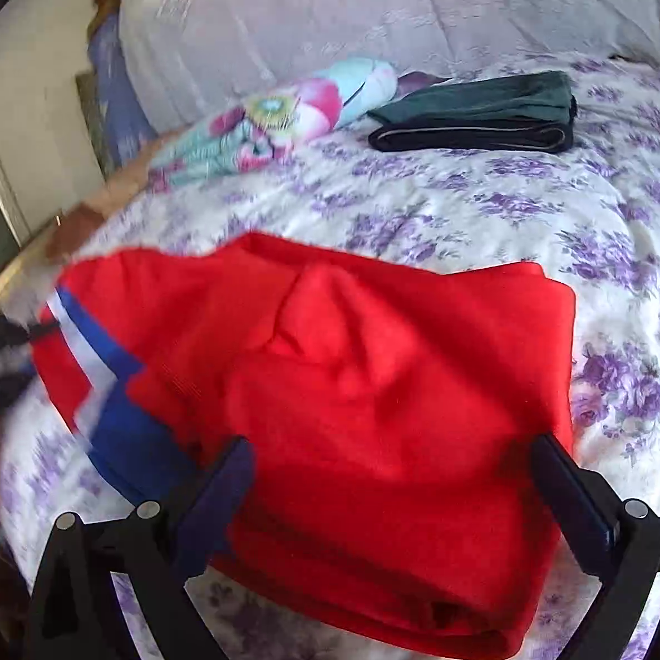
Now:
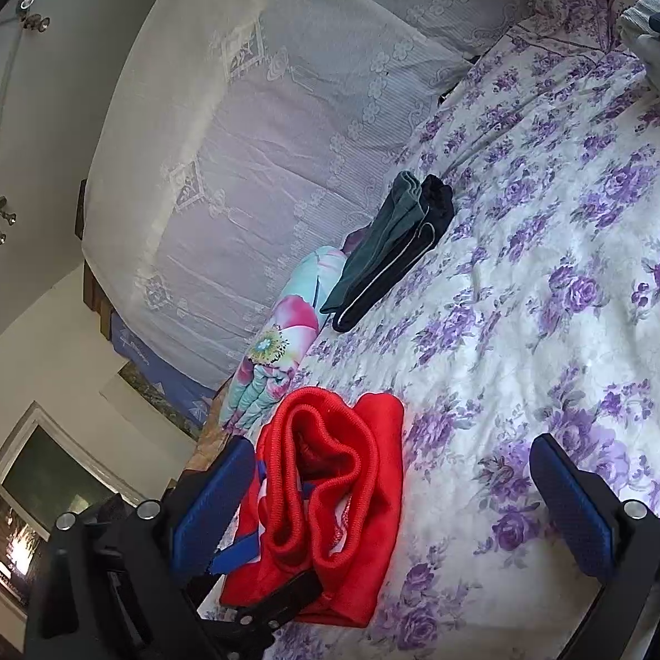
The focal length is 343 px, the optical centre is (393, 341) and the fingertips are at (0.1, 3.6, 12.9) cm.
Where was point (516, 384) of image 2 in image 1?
out of view
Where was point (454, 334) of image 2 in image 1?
[627, 276]
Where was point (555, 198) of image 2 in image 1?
out of view
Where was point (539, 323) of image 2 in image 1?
out of view
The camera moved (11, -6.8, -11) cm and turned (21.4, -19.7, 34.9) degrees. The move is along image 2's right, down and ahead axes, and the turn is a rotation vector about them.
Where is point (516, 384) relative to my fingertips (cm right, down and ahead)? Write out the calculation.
Match in image 1: out of view, so can't triangulate
Depth ≈ 15.8 cm
Right of the camera ≈ 5.9 cm
Down from the camera ≈ 2.1 cm
From the fingertips = (right, down, depth) − fingertips = (5.9, 2.1, 15.8) − (0.1, 3.6, 12.9) = (5.8, -1.5, 2.9) cm
Would closing now pinch that exact spot? no
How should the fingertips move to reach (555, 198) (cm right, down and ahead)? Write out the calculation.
Match in image 1: out of view, so can't triangulate
Depth ≈ 23.3 cm
Right of the camera ≈ 12.8 cm
Down from the camera ≈ -11.3 cm
From the fingertips = (right, down, depth) − fingertips = (12.8, -11.3, 23.3) − (0.1, 3.6, 12.9) = (12.7, -14.9, 10.4) cm
Would closing now pinch that exact spot? no
